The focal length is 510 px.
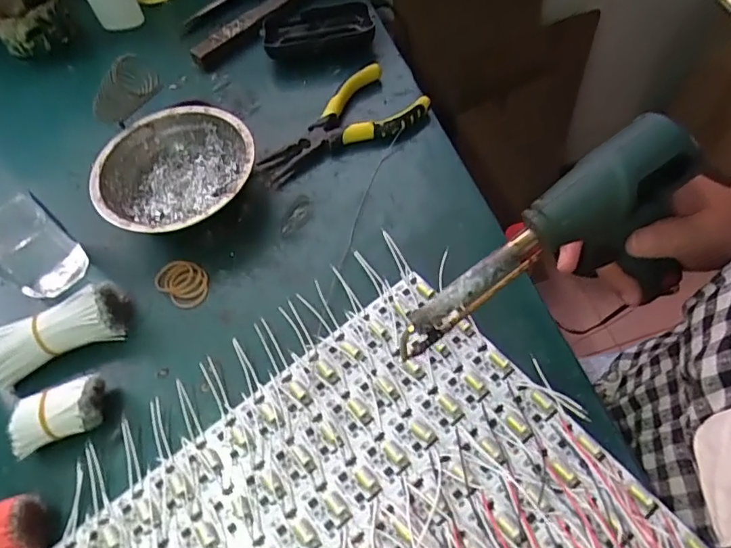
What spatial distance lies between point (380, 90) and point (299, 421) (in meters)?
0.294

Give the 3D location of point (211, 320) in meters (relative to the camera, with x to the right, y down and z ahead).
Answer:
(-0.111, 0.033, 0.365)

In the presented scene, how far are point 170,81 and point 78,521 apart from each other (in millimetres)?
379

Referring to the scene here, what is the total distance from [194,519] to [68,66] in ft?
1.537

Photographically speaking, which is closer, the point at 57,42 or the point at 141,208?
the point at 141,208

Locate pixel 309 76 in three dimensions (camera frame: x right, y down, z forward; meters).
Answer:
(-0.051, -0.179, 0.460)

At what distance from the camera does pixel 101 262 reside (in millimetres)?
403

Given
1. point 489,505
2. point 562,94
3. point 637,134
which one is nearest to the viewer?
point 637,134

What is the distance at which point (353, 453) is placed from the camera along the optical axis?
0.310m

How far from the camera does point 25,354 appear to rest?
1.112ft

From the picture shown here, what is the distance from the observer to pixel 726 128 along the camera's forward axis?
2.715 ft

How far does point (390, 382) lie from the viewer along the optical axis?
32.7 cm

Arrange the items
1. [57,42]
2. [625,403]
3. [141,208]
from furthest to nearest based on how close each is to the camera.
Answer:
[57,42]
[141,208]
[625,403]

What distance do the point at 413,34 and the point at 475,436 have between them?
52.1cm

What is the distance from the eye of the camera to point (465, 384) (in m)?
0.324

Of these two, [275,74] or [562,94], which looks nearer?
[275,74]

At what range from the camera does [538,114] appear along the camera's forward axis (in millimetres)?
866

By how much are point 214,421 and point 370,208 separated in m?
0.193

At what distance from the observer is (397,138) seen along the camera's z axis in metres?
0.426

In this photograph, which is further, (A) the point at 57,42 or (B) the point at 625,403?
(A) the point at 57,42

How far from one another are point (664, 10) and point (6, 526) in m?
1.138

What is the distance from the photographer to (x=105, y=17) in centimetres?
52.9

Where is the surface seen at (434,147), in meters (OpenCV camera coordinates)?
(0.058, -0.105, 0.423)
